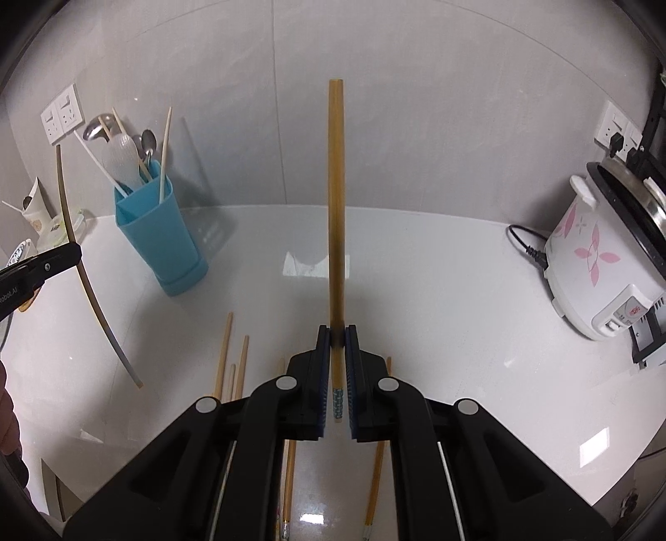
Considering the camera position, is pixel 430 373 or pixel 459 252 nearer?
pixel 430 373

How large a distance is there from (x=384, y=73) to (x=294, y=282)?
0.291 meters

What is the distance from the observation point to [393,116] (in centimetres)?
28.8

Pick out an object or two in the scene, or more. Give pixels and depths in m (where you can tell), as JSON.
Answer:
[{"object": "flowery rice cooker", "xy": [600, 266]}, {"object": "loose chopsticks", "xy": [223, 354], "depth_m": 0.261}]

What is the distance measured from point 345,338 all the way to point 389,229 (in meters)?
0.298

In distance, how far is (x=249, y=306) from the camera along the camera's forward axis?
11.87 inches

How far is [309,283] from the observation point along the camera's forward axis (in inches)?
12.84

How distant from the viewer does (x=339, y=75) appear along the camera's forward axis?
0.810 feet

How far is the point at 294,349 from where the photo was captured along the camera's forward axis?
271 mm

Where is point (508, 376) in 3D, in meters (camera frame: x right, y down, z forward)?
(0.209, 0.131, 0.248)

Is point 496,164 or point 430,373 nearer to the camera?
point 430,373

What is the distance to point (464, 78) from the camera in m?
0.228

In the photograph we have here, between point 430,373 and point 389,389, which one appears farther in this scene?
point 430,373

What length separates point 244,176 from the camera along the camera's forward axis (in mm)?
370

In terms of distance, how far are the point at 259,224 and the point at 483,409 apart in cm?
38.6

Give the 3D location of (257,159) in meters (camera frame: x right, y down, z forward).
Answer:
(-0.122, -0.167, 0.345)

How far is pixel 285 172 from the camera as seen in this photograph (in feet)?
1.197

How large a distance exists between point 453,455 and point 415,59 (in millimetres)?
354
